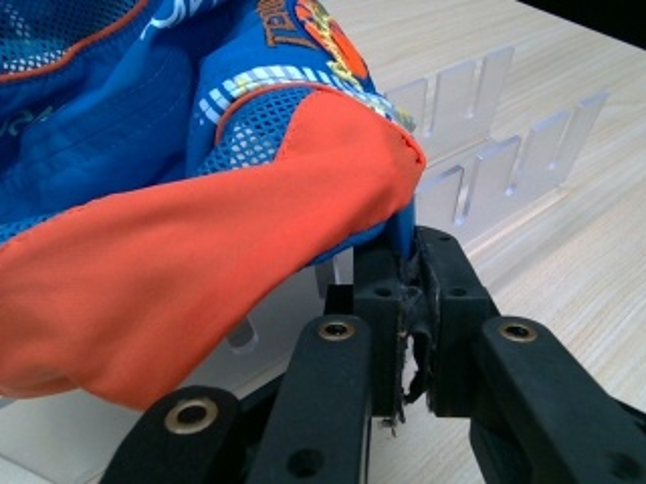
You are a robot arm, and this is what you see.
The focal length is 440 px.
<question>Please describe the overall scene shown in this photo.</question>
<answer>A black two-jawed gripper holds a blue fabric item with orange sections, mesh areas and colourful embroidery. Behind it, clear plastic pieces with slots stand on a pale surface with a wood-like grain.</answer>
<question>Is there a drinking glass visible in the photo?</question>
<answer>No, there is not.</answer>
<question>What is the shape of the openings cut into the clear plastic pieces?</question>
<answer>Narrow, elongated slots</answer>
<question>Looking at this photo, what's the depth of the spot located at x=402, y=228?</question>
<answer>10.2 centimetres</answer>
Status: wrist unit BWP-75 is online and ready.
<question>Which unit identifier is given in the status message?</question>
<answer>BWP-75</answer>
